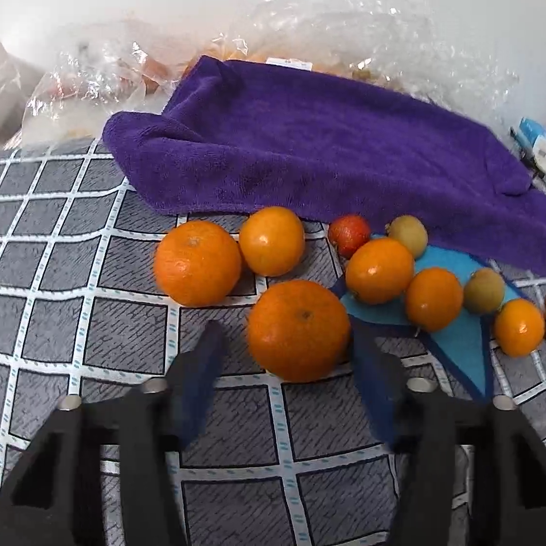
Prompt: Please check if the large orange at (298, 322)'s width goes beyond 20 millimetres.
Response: yep

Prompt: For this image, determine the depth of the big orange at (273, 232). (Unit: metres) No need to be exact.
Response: The camera is 0.13 metres from the big orange at (273, 232).

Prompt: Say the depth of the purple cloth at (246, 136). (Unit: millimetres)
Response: 227 millimetres from the camera.

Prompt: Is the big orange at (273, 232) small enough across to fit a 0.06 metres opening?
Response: yep

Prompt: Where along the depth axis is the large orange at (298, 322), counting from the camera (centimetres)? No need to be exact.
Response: About 10 centimetres from the camera.

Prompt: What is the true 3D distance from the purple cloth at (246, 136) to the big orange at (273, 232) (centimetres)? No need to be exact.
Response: It's about 13 centimetres.

